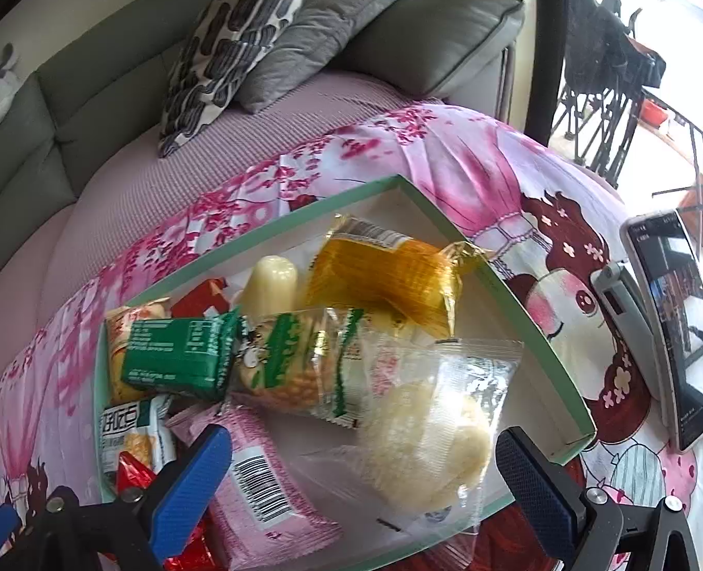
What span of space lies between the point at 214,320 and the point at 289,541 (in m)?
0.123

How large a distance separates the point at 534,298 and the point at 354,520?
18.1 cm

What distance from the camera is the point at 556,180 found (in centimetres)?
26.5

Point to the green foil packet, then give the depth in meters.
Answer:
[177, 355], 0.157 meters

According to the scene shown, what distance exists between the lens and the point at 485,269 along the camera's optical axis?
18.5 centimetres

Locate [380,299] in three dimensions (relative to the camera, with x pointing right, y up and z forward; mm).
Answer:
(17, -8, 184)

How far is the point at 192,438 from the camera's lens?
0.138 m

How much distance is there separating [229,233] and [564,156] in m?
1.335

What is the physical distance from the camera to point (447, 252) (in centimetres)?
16.8

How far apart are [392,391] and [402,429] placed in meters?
0.017

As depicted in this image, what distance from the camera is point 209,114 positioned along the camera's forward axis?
1.408 ft

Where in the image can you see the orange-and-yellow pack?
[120,352]

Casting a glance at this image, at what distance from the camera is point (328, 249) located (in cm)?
19.4

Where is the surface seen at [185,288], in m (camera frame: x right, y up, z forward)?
(-0.139, 0.001, 0.243)

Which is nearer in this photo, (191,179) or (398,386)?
(398,386)

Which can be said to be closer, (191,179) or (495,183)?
(495,183)

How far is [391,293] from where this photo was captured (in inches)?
6.99

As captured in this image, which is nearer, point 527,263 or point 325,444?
point 325,444

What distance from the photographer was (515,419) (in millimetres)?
149
